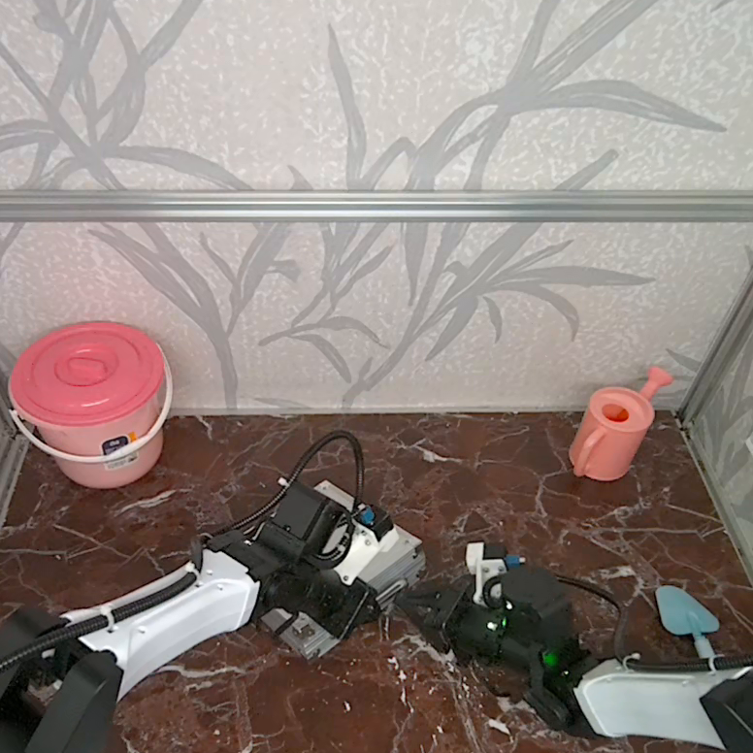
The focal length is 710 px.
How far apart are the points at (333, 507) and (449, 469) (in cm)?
47.5
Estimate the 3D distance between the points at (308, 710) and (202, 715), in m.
0.133
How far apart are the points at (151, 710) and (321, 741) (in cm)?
21.9
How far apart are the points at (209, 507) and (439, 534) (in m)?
0.357
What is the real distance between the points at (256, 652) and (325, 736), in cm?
14.6
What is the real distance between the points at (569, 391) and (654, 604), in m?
0.419
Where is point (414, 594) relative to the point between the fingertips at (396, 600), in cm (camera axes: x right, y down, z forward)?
2.0, -1.0, -1.9
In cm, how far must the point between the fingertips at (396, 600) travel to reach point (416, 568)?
6.8
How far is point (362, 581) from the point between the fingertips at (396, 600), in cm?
10.2
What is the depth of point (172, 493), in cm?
113.2
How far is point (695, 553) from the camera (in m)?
1.062
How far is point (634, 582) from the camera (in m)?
1.023
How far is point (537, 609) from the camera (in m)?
0.696
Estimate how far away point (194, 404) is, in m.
1.267
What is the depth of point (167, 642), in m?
0.548
